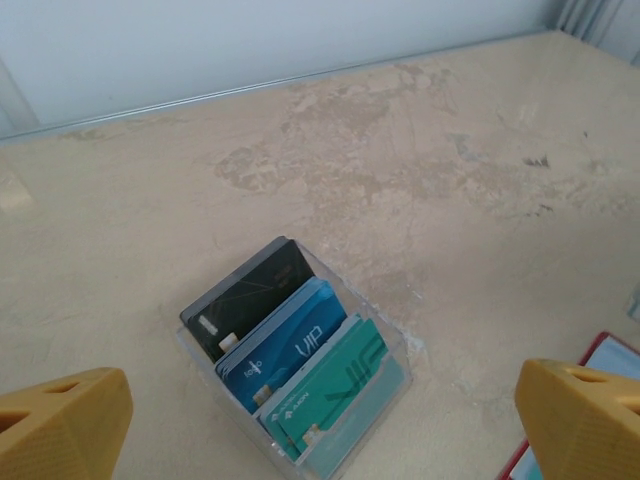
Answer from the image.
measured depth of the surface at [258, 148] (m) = 0.452
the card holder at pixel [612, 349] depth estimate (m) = 0.294
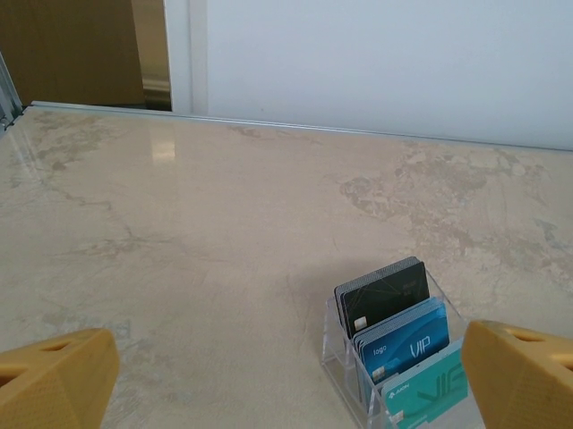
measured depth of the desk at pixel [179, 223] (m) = 0.389
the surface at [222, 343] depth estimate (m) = 0.296
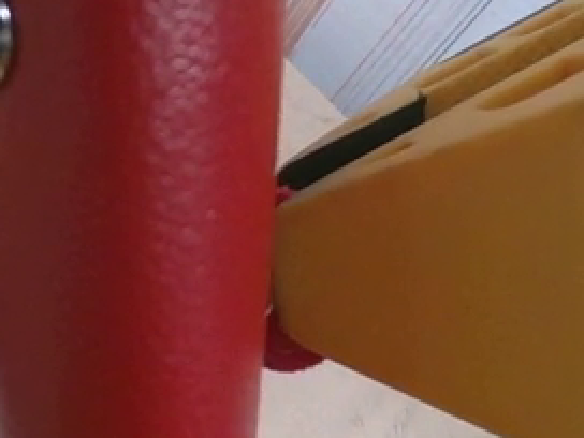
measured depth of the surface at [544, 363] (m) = 0.073
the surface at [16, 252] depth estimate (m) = 0.042
